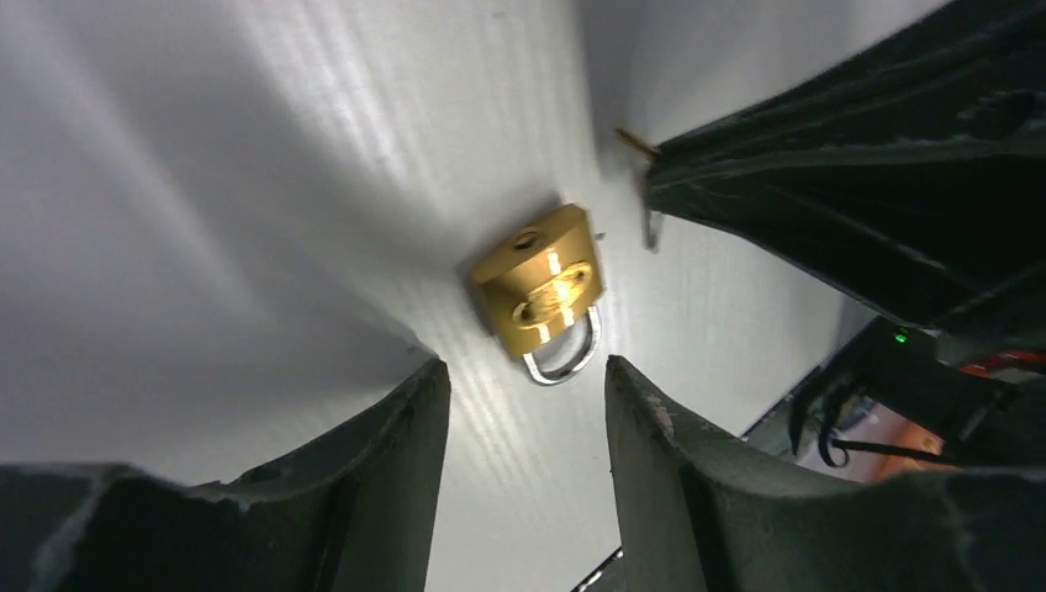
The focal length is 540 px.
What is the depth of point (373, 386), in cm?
13.9
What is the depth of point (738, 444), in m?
0.086
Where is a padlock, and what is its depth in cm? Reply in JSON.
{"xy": [535, 276], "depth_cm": 13.8}
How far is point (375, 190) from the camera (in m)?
0.115
